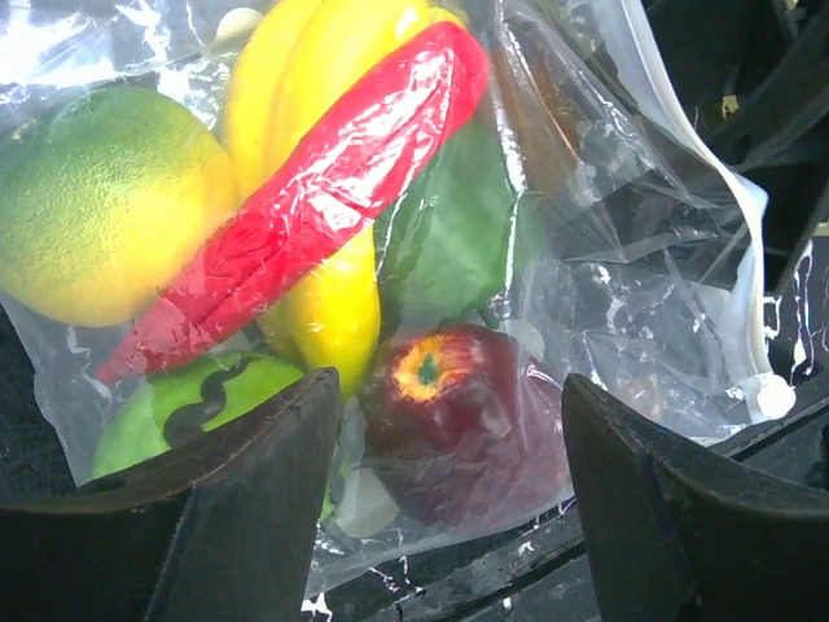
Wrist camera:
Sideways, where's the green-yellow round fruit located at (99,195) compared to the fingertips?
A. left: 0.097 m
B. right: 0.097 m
A

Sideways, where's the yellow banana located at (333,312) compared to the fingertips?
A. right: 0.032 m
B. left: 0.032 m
B

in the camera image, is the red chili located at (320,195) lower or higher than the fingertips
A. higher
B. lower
A

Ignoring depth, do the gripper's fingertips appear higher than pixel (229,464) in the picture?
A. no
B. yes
B

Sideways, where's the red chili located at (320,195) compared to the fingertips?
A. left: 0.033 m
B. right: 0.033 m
A

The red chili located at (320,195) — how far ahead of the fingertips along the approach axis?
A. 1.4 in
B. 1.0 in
A

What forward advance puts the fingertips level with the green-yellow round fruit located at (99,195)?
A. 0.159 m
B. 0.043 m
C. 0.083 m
B

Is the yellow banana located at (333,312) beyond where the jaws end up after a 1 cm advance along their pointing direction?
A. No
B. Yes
B

